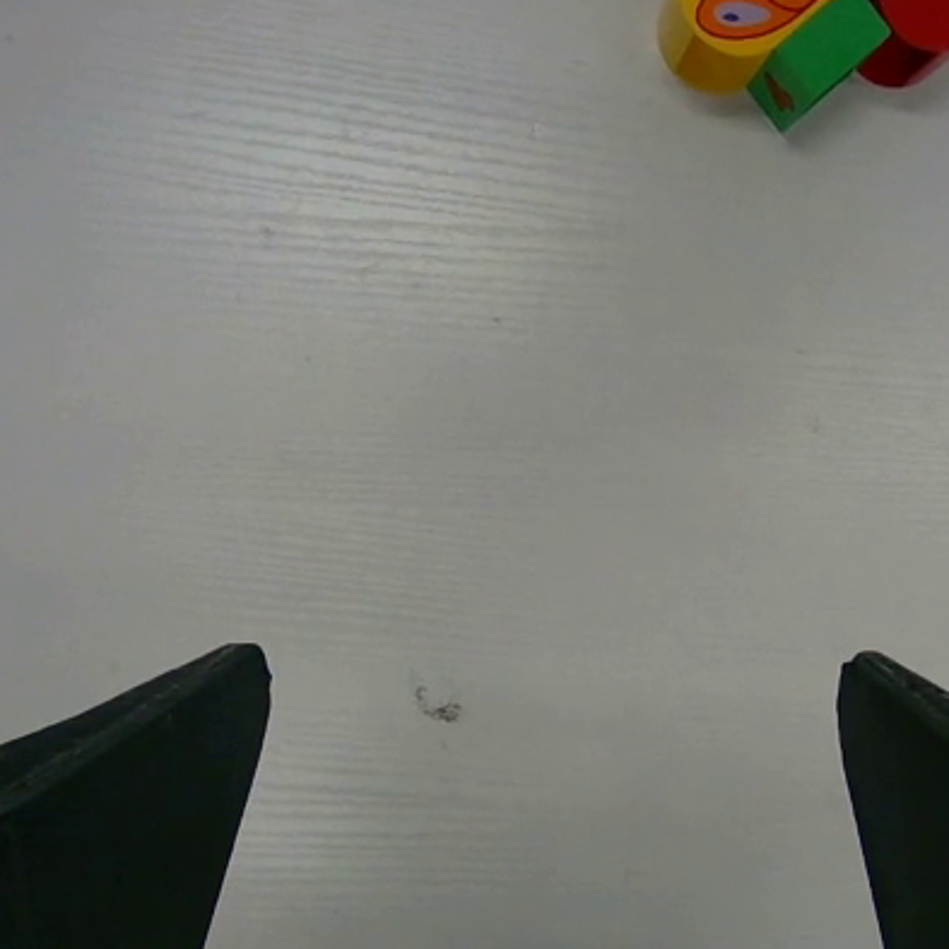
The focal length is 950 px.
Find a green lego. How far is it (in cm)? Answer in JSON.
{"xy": [834, 42], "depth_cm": 27.4}
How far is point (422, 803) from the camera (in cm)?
31.8
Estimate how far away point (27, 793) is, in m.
0.087
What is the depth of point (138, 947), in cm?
10.7
